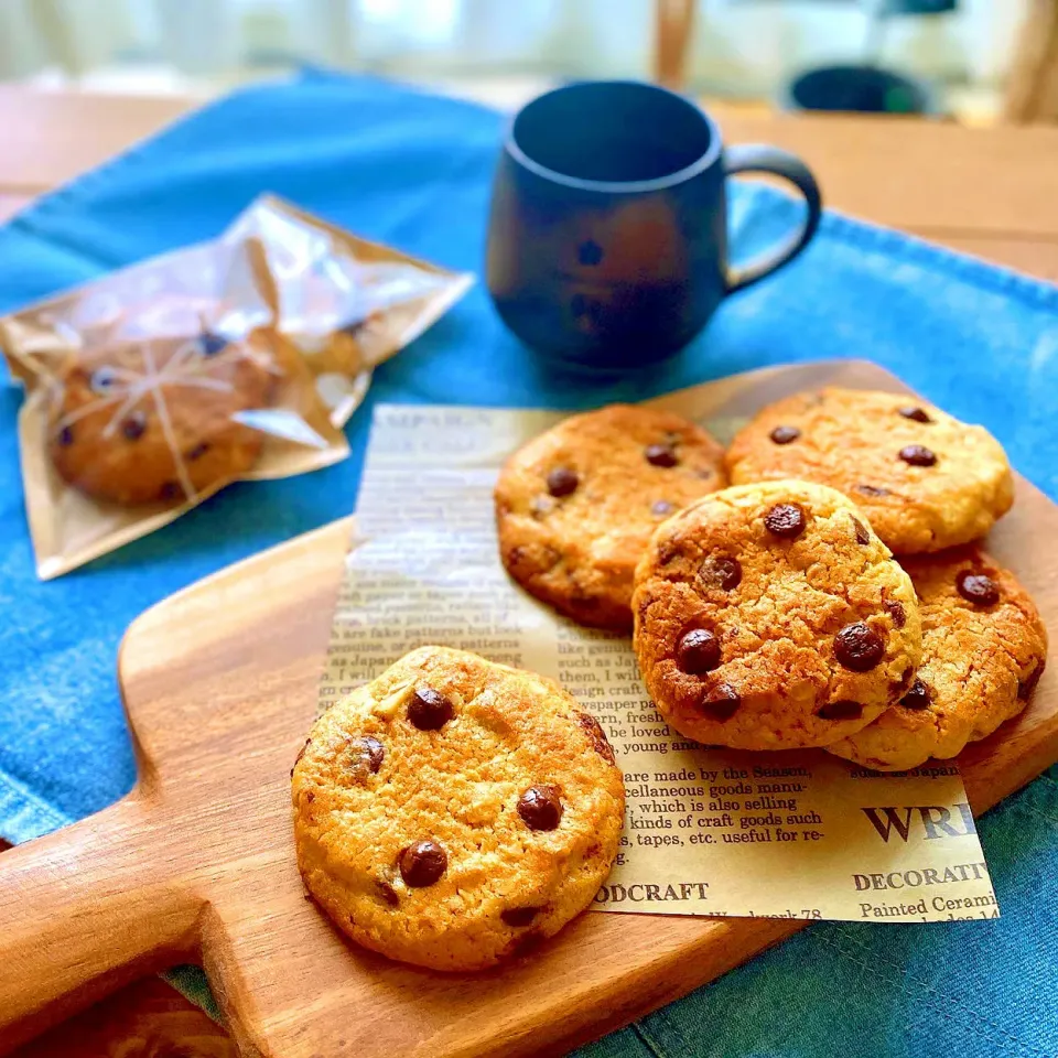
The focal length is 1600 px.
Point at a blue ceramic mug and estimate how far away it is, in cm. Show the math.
Position in the image: (622, 220)
Endpoints: (493, 300), (777, 148)
Apparent size = sqrt((777 - 493)^2 + (300 - 148)^2) = 322 px
Actual size: about 10.8 cm
Depth = focal length * actual size / apparent size = 1600 * 10.8 / 322 = 53.7 cm
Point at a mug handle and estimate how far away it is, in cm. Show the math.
Position in the image: (799, 181)
Endpoints: (773, 271), (775, 147)
Apparent size = sqrt((775 - 773)^2 + (271 - 147)^2) = 124 px
Actual size: about 4.2 cm
Depth = focal length * actual size / apparent size = 1600 * 4.2 / 124 = 54.2 cm
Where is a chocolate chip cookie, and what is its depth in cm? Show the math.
Position in the image: (455, 809)
Endpoints: (297, 835), (621, 783)
Apparent size = sqrt((621 - 297)^2 + (835 - 783)^2) = 328 px
Actual size: about 8.7 cm
Depth = focal length * actual size / apparent size = 1600 * 8.7 / 328 = 42.4 cm
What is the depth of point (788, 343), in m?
0.595
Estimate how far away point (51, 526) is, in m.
0.536
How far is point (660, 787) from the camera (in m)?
0.440
